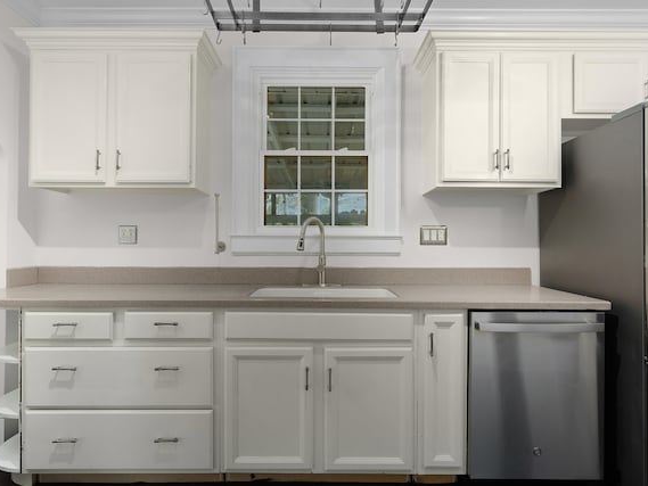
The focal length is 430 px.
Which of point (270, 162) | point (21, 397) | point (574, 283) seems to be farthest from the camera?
point (270, 162)

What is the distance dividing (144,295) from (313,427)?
105cm

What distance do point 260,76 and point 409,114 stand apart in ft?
3.21

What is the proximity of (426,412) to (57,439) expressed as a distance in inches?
68.9

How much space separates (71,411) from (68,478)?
1.31ft

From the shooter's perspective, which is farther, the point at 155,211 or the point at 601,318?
the point at 155,211

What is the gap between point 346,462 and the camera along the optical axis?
206 cm

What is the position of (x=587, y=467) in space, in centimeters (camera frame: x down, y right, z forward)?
(104, 122, 204)

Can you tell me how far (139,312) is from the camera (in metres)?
2.02

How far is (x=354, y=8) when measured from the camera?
269cm

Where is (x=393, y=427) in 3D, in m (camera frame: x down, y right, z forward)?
(0.88, 0.33, 2.07)

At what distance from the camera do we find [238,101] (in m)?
2.72

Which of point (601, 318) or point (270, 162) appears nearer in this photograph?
point (601, 318)

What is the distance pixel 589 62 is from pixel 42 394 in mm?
3288

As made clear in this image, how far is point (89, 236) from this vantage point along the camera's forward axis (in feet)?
8.97

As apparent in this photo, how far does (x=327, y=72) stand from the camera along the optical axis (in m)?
2.73

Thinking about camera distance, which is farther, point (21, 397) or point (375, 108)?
point (375, 108)

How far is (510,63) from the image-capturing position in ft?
7.83

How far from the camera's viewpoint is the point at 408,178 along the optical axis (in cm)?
278

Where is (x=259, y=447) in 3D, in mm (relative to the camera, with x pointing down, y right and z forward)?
(978, -310, 2053)

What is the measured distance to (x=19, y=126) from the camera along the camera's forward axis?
2540mm

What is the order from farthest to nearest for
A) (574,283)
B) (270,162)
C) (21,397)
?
(270,162) → (574,283) → (21,397)

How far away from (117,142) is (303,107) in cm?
114
